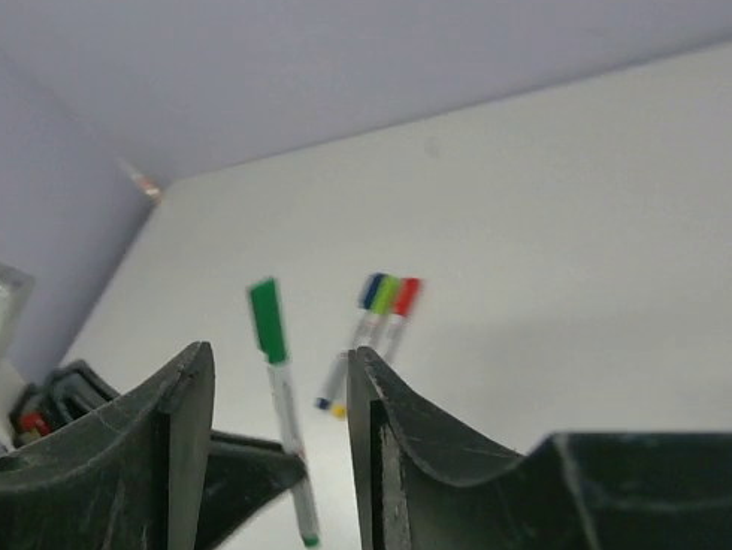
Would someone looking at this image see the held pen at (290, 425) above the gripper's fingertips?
No
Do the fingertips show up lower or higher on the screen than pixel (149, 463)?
Higher
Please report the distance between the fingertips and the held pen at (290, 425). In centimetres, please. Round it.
Approximately 15 centimetres
